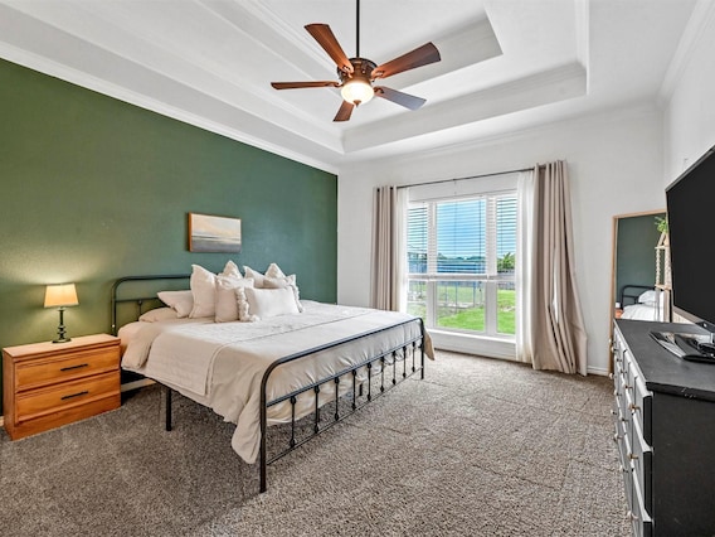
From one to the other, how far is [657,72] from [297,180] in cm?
413

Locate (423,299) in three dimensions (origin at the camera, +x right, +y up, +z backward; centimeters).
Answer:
(100, -47, -517)

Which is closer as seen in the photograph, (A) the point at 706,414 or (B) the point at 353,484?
(A) the point at 706,414

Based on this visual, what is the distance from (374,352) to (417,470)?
93cm

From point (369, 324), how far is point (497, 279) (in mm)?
2318

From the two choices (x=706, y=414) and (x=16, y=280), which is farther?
(x=16, y=280)

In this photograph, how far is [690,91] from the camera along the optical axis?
247cm

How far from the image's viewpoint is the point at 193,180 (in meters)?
3.85

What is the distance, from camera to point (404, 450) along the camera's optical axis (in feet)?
7.51

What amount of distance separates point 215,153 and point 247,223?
0.90 m

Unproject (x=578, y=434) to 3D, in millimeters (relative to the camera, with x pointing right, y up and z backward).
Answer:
(1615, -1208, -2481)

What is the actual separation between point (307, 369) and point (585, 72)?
363cm

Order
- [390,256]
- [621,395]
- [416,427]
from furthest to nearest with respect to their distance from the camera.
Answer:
[390,256] → [416,427] → [621,395]

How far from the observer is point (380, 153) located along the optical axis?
5.05 metres

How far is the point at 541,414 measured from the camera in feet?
9.27

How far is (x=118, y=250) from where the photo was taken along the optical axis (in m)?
3.29

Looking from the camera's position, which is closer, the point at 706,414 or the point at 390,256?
the point at 706,414

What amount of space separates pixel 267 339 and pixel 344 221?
3.72 m

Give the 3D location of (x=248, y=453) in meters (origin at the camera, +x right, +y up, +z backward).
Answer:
(-0.58, -0.98, -1.84)

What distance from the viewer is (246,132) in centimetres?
433

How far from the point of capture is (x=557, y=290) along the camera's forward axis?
12.7 feet

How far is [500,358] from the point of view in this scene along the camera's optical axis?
4425mm

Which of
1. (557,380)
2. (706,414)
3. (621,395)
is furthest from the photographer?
(557,380)
